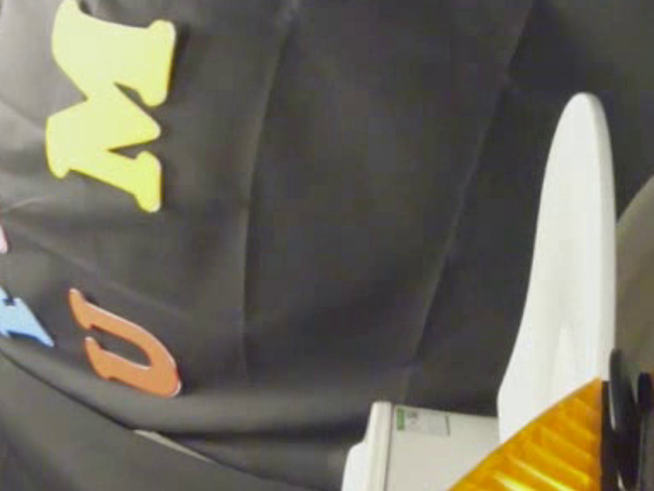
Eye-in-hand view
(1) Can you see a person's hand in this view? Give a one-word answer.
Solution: No
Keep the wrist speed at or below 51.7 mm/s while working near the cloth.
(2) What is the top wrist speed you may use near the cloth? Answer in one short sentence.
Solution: The top wrist speed is 51.7 mm/s.
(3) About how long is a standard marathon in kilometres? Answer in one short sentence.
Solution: A standard marathon is about 42.2 kilometres long.
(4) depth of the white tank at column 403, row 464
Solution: 23.1 inches
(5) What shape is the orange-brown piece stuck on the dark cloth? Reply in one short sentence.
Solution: It is shaped like the letter U.
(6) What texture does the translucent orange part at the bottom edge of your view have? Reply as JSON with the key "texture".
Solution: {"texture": "ridged"}
